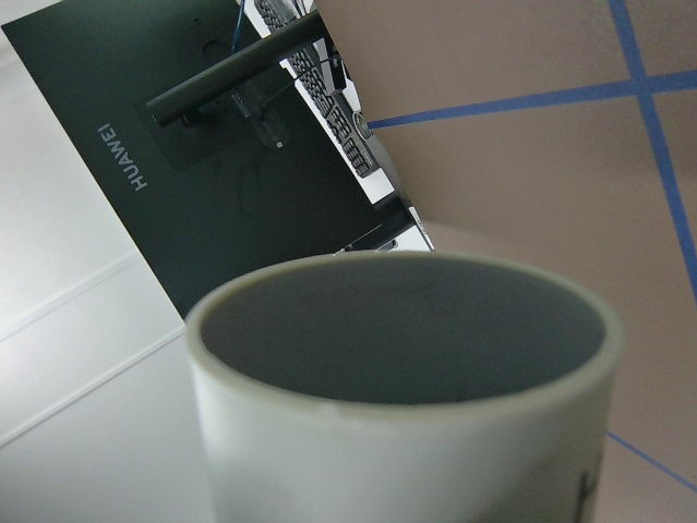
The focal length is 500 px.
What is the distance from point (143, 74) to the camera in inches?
28.41

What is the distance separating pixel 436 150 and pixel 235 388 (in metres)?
0.503

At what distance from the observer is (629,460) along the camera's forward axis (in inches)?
22.25

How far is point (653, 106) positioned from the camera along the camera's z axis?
0.943 feet

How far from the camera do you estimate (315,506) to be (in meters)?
0.078

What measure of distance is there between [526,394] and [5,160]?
2615 mm

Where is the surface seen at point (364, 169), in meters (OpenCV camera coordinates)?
(0.035, -0.195, 1.065)

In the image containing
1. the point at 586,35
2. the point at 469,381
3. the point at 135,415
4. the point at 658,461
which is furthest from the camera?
the point at 135,415

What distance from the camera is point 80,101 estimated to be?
69.8 cm

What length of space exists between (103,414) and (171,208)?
2.130 metres

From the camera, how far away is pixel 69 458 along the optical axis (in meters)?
2.393

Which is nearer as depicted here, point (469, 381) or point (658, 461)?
point (469, 381)

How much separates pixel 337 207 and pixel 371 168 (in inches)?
12.64

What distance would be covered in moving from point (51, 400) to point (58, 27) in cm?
214.0

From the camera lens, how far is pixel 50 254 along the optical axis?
228.3 centimetres

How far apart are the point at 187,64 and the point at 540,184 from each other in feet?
1.816

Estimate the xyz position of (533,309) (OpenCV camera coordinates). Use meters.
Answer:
(0.048, 0.013, 0.131)

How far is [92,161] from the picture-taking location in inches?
27.13

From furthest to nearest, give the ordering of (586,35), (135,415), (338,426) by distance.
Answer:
(135,415), (586,35), (338,426)

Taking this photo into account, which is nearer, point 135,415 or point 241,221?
point 241,221

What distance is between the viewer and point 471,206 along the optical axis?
0.552 metres

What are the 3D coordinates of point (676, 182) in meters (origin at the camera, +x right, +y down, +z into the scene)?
(0.199, -0.048, 0.304)

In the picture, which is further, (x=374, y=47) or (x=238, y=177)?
(x=238, y=177)
